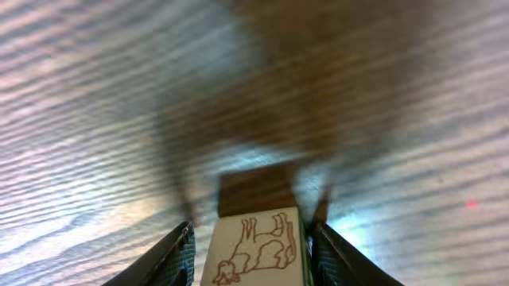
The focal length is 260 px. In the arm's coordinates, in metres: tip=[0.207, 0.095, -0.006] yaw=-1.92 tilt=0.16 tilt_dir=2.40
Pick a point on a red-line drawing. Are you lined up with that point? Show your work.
Red-line drawing: at (266, 249)
Going straight down, the gripper lands at: (252, 228)
Gap right in the picture ≈ 0.005 m
Gap up in the picture ≈ 0.010 m, ignoring height (the point only appears below the landing spot because of the viewpoint)
Picture right, in the arm's axes = (cos(yaw), sin(yaw)) = (cos(-1.92), sin(-1.92)) = (-0.342, -0.940)
Picture up, in the arm's axes = (-sin(yaw), cos(yaw)) = (0.940, -0.342)
Move = gap right × picture right + gap up × picture up = 0.005 × (-0.342, -0.940) + 0.010 × (0.940, -0.342) = (0.008, -0.008) m
New position = tip + move = (0.207, 0.095) + (0.008, -0.008) = (0.215, 0.087) m
Length of the move = √(0.008² + (-0.008)²) = 0.011 m
Lined up (within 0.02 m)? 0.011 < 0.02, so yes
